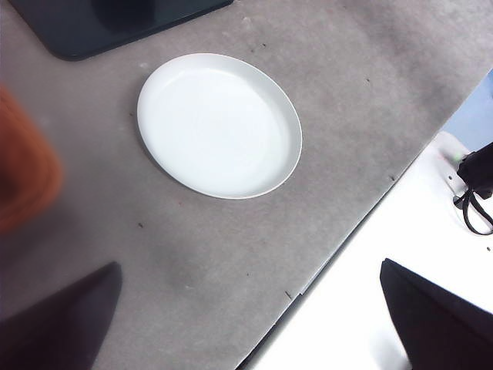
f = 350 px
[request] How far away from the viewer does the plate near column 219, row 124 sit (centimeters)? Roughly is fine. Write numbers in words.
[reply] forty centimetres
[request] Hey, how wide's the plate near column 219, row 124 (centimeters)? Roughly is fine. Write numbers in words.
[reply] nineteen centimetres
